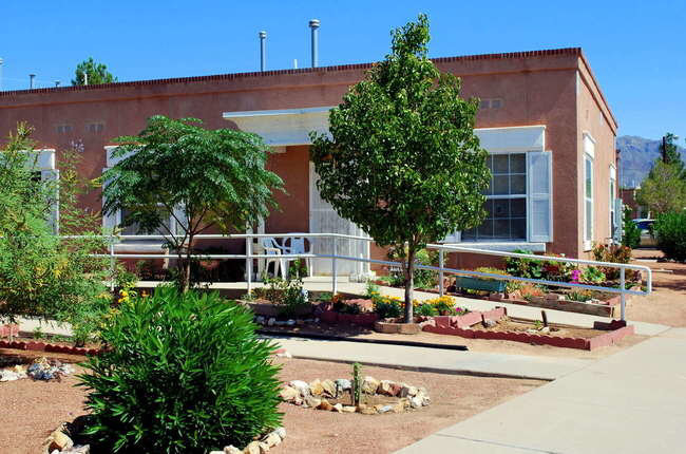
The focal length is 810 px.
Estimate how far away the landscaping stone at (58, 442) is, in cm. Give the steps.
Opposite edges: (47, 443), (73, 444)
Real size ≈ 18.1 cm
Apparent size = sqrt((73 - 47)^2 + (444 - 443)^2) = 26 px
Distance = focal length * real size / apparent size = 810 * 18.1 / 26 = 563.9 cm
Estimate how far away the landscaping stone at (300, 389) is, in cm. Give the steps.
Opposite edges: (292, 380), (309, 394)
Real size ≈ 21.8 cm
Apparent size = sqrt((309 - 292)^2 + (394 - 380)^2) = 22 px
Distance = focal length * real size / apparent size = 810 * 21.8 / 22 = 802.6 cm
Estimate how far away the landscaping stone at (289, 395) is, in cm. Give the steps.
Opposite edges: (280, 393), (299, 393)
Real size ≈ 18.3 cm
Apparent size = 299 - 280 = 19 px
Distance = focal length * real size / apparent size = 810 * 18.3 / 19 = 780.2 cm
